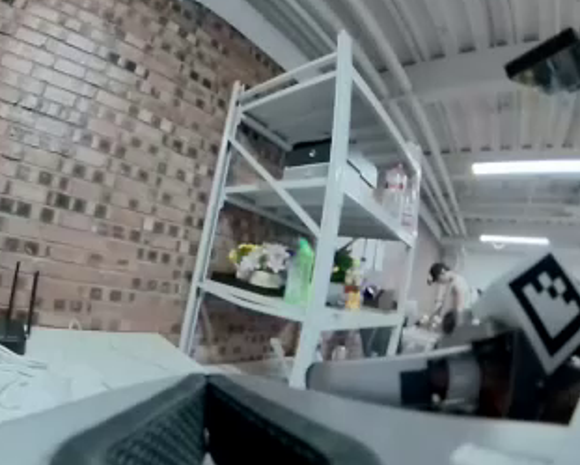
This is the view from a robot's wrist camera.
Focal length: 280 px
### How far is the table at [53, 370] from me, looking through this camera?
0.448 meters.

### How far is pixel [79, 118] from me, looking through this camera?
0.736 meters.

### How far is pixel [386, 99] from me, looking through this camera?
2.135 meters.

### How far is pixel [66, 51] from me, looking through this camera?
0.667 meters.

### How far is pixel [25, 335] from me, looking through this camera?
0.487 meters.

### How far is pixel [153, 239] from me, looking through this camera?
1.000 meters.

